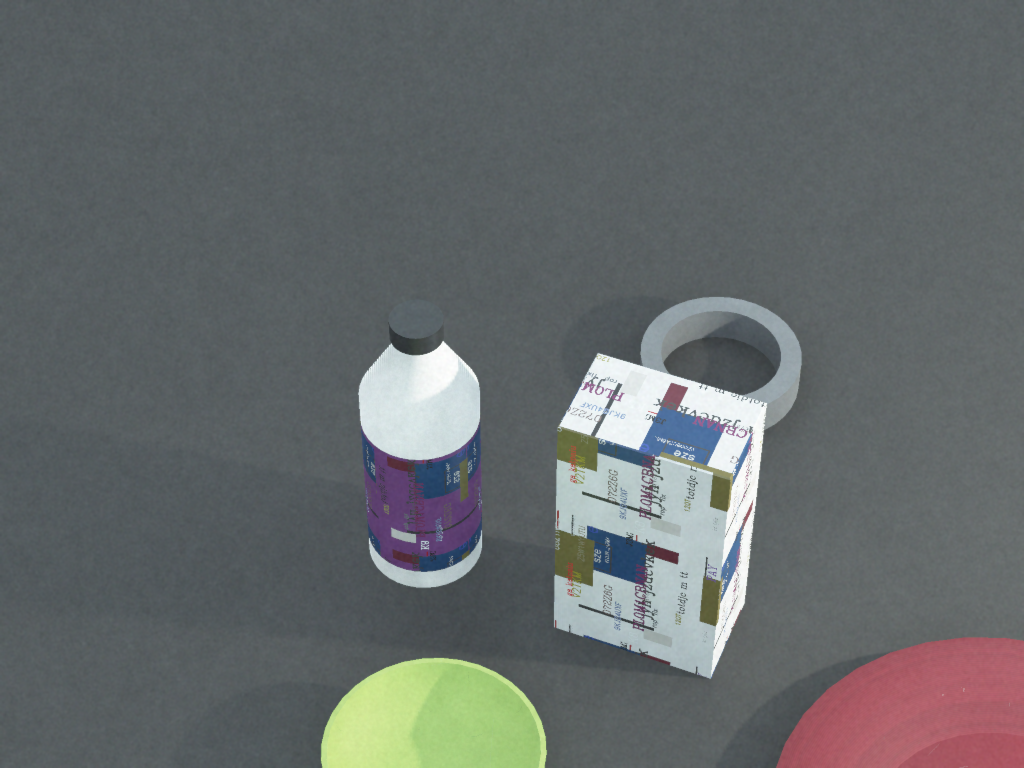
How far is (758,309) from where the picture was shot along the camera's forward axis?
1541 mm

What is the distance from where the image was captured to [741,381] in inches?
60.27

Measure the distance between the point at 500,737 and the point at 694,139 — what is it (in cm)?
53.4

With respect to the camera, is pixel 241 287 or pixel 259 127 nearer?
pixel 241 287

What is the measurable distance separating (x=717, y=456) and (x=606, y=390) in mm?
74

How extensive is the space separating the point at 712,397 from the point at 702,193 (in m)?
0.40

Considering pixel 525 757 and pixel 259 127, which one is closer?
pixel 525 757

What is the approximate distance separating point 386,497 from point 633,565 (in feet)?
0.49

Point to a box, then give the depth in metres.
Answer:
(655, 513), 1.286 metres

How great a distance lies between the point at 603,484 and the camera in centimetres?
128.7

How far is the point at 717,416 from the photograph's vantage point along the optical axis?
4.177 ft

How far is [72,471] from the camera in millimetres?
1479

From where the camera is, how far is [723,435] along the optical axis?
4.147 feet

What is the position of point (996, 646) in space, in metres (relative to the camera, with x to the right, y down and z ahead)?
(0.276, 0.150, 1.363)

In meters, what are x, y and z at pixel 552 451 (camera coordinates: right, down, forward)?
(0.025, 0.042, 1.490)

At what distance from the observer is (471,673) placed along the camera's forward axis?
133.8cm

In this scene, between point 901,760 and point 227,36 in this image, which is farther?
point 227,36

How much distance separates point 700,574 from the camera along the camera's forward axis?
130.7 centimetres
